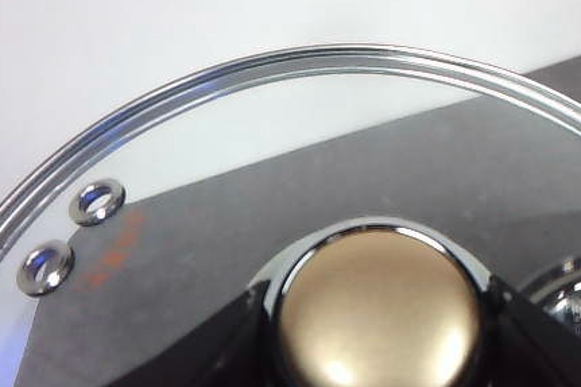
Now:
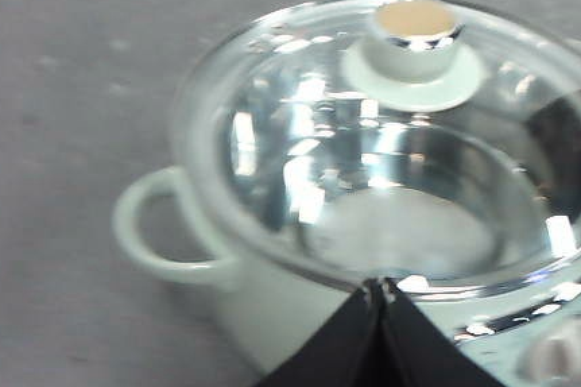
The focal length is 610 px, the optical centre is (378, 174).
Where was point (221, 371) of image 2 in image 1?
out of view
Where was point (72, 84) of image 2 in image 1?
hidden
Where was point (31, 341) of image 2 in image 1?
out of view
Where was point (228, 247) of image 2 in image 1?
out of view
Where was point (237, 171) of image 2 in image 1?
out of view
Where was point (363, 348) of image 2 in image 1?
on the gripper
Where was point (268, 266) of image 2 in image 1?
out of view
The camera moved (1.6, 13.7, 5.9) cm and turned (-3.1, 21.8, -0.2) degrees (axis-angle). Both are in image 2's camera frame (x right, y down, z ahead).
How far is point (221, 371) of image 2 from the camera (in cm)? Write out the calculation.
Same point in image 1: out of view, so can't triangulate
Depth ≈ 37.7 cm
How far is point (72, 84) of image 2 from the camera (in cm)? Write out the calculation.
Same point in image 1: hidden, so can't triangulate
Depth ≈ 57.6 cm
